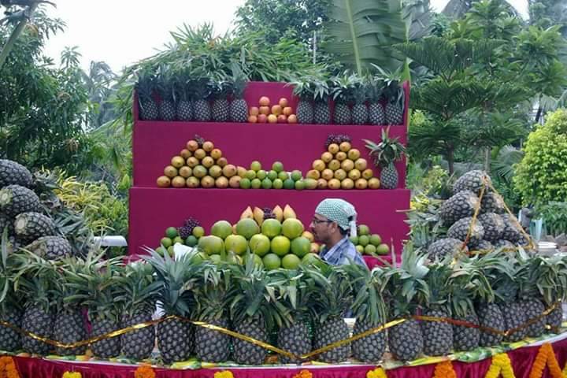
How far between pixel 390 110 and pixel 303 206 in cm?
149

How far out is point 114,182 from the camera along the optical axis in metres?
19.3

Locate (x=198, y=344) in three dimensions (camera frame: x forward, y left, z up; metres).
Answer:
(2.71, 0.36, -0.66)

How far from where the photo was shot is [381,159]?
698 centimetres

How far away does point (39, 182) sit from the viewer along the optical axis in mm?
3617

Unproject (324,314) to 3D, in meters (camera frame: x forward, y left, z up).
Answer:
(2.74, -0.18, -0.54)

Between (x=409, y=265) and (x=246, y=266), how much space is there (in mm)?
737

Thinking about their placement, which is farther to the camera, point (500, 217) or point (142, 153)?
point (142, 153)

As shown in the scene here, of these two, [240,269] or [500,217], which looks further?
[500,217]

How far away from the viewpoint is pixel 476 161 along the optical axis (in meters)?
15.3

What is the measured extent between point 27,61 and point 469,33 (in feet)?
24.6

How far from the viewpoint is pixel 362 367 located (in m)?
2.75

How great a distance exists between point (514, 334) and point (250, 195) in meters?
4.08

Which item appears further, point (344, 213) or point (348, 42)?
point (348, 42)

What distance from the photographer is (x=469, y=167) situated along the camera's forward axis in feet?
43.2

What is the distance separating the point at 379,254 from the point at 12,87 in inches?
207

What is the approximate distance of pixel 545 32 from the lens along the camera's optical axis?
11320 mm

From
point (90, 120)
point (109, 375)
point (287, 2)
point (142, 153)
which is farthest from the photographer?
point (287, 2)

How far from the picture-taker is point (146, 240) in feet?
22.5

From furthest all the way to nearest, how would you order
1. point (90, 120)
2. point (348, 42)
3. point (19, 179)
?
1. point (348, 42)
2. point (90, 120)
3. point (19, 179)

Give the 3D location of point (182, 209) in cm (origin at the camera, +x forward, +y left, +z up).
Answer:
(682, 109, -22)

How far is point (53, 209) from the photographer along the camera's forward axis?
11.8ft

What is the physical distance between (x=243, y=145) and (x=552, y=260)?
445 centimetres
